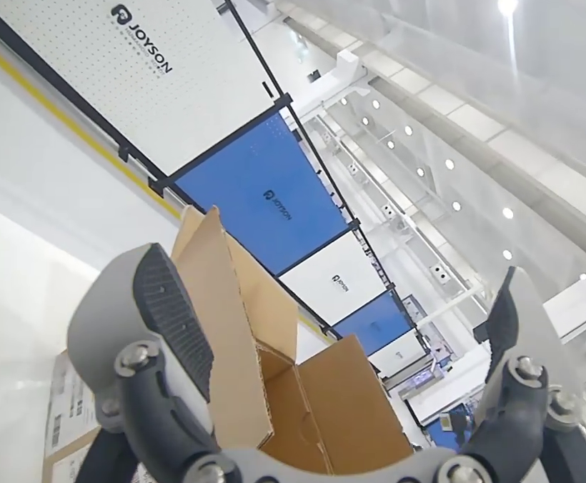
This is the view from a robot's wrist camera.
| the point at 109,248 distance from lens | 5.8 feet. |
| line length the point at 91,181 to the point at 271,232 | 5.1 feet. |
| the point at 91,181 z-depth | 6.4 feet. |
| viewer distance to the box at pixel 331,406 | 1.7 feet. |
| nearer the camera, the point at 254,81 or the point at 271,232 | The point at 254,81. |
